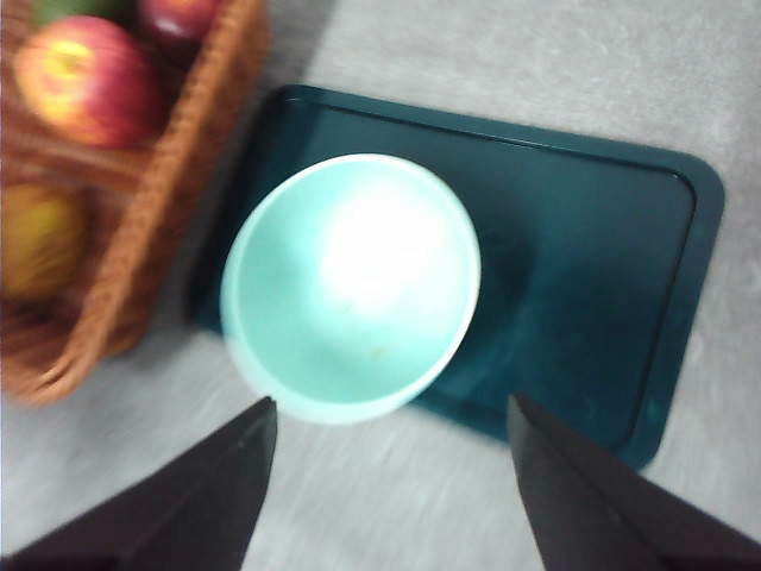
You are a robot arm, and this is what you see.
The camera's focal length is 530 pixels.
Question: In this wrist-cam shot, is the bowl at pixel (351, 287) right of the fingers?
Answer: No.

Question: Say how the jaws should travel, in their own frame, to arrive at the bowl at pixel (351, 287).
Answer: Left 2 cm, then down 4 cm, then forward 18 cm.

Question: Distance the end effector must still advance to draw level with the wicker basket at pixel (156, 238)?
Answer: Approx. 19 cm.

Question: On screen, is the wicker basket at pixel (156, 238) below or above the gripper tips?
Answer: Above.

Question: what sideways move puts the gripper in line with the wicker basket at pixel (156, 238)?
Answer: Left 13 cm.

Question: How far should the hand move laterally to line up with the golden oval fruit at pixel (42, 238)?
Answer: Left 20 cm.

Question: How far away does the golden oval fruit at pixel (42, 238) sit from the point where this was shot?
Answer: Approx. 31 cm.

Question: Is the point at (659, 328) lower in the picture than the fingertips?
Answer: No.

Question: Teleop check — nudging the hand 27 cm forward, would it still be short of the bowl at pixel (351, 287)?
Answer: No.

